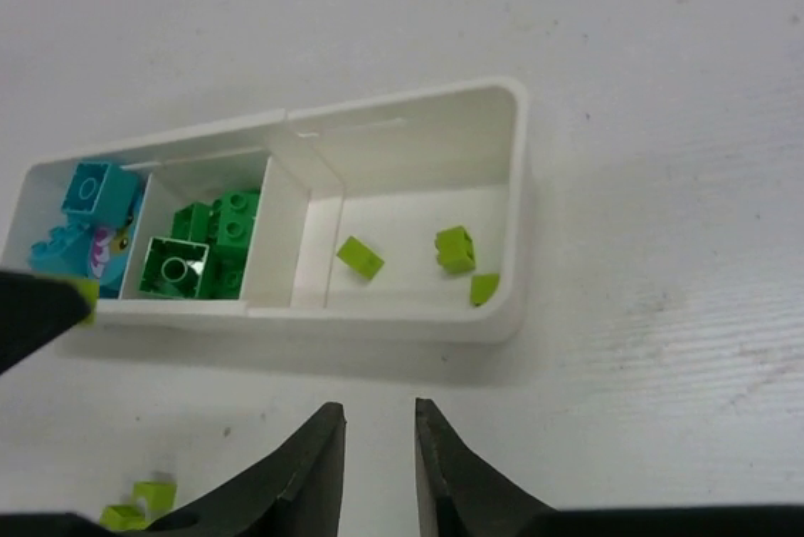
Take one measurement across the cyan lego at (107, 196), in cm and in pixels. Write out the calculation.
Actual size ≈ 3.6 cm
Edges: (71, 183), (130, 204)
Apparent size = √((130 - 71)² + (204 - 183)²) = 63 px
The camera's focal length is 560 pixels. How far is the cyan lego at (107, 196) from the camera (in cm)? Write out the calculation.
Depth = focal length · actual size / apparent size = 560 · 3.6 / 63 = 32.0 cm
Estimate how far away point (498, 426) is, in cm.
24.3
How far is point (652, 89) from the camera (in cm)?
25.0
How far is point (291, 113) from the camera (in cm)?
25.6
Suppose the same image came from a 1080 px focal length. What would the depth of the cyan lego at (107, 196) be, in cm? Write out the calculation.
Depth = focal length · actual size / apparent size = 1080 · 3.6 / 63 = 61.7 cm
